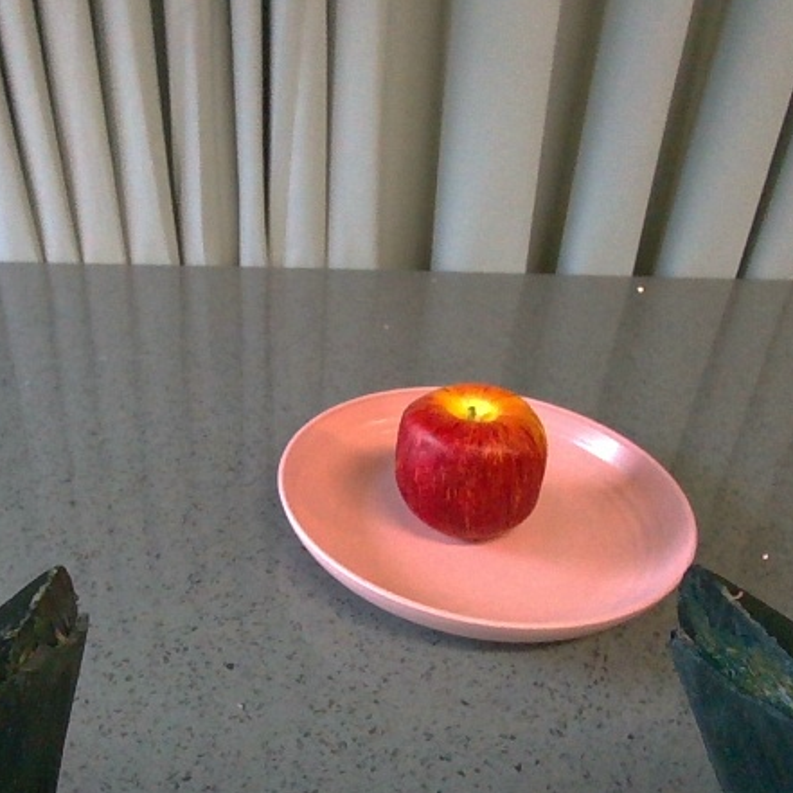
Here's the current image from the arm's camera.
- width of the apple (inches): 2.6
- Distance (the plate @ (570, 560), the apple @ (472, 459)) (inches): 2.9
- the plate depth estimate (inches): 12.9
